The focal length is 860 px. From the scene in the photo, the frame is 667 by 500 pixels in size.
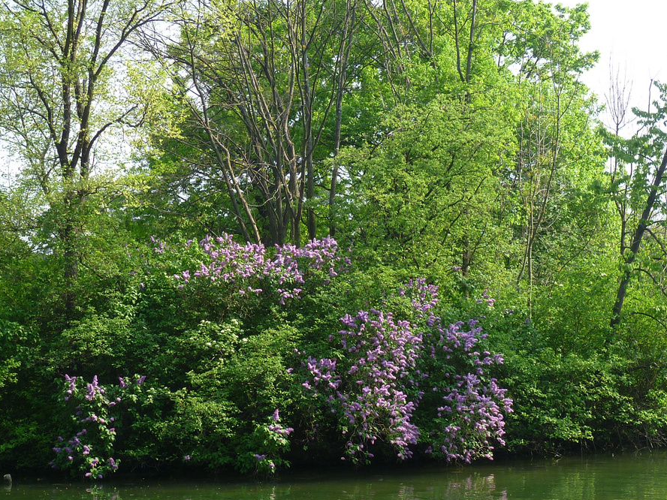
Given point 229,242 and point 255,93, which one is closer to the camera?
point 229,242

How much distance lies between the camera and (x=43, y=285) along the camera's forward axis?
17.8 meters

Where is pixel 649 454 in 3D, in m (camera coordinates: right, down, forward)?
(6.67, 4.32, 17.78)

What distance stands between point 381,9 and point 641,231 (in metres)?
11.7

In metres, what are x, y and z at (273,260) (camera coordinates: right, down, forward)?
(-1.24, 0.23, 17.62)

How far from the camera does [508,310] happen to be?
723 inches

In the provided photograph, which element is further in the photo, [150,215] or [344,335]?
[150,215]

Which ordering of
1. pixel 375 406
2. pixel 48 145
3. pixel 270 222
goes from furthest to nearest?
pixel 270 222 > pixel 48 145 > pixel 375 406

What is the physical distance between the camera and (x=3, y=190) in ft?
59.7

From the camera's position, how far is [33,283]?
59.2 ft

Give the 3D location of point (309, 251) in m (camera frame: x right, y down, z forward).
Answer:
(-0.49, 0.03, 17.71)

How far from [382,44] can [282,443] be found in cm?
1507

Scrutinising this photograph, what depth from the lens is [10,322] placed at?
16632mm

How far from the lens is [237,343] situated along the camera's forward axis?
16117 millimetres

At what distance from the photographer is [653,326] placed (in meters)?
18.5

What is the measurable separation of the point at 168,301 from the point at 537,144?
1026 cm

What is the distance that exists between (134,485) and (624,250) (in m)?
11.8

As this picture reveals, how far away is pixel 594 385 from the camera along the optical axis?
688 inches

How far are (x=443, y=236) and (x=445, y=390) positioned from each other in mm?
4335

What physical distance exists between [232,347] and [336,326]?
6.99ft

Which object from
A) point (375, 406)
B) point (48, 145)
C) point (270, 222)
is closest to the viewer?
point (375, 406)

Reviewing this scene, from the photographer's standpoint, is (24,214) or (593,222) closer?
(24,214)

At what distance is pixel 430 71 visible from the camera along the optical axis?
78.0ft
